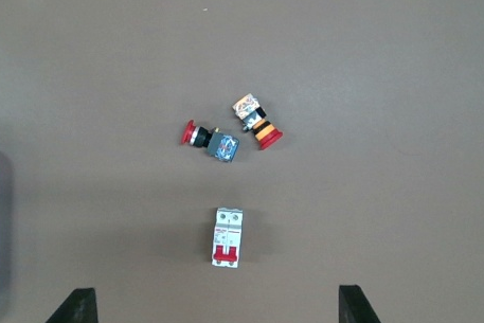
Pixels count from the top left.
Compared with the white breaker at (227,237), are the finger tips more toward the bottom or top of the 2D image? The finger tips are closer to the bottom edge than the white breaker at (227,237).
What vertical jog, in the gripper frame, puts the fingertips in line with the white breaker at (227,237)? It's 10.7 cm down in the gripper's frame.
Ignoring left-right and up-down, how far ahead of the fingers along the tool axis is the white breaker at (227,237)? It's 36.9 cm.
